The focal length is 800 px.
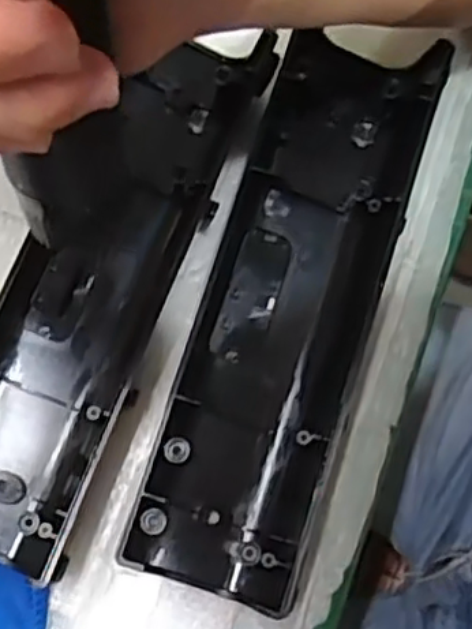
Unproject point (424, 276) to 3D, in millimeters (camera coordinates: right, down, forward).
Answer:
(85, -17, 367)

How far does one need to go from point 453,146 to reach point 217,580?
0.225m

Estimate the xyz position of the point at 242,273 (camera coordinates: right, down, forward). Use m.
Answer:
(0.002, -0.018, 0.354)

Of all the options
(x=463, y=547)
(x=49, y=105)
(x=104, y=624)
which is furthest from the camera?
(x=463, y=547)

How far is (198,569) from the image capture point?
333 mm

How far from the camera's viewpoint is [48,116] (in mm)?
172

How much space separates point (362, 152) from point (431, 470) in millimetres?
253

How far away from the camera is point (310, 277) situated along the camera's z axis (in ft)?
1.171

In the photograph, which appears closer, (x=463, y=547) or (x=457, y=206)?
(x=457, y=206)

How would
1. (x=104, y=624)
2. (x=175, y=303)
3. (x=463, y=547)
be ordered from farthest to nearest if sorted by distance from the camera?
(x=463, y=547)
(x=175, y=303)
(x=104, y=624)

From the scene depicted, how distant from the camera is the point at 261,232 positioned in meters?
0.358

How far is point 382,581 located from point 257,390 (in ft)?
1.123

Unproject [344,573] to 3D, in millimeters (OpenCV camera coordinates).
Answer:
(45, 108, 329)

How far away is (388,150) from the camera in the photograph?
37.5 centimetres

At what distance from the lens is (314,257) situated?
35.9cm

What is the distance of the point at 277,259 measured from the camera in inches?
14.08

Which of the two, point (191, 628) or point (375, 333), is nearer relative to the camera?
point (191, 628)

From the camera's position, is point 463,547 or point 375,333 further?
point 463,547

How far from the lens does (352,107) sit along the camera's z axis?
0.370 metres

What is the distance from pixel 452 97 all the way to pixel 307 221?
0.096 metres

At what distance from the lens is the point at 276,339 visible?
348 mm

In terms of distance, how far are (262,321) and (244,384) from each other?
3.0 centimetres

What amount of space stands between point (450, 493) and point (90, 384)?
29.1cm
